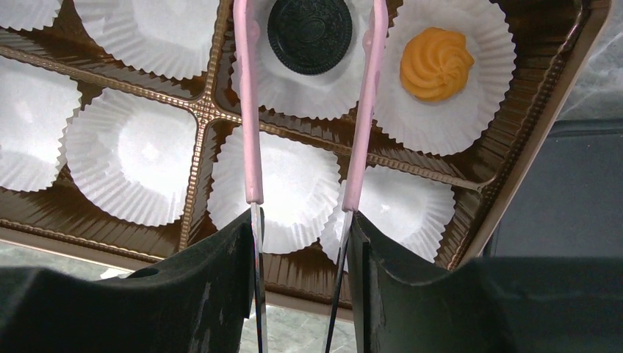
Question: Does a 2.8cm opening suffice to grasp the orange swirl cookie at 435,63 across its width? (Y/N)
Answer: N

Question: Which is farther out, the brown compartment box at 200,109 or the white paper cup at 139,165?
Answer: white paper cup

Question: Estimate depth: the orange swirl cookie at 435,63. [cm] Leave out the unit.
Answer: 17.7

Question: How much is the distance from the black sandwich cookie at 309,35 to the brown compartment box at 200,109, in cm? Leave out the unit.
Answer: 7.3

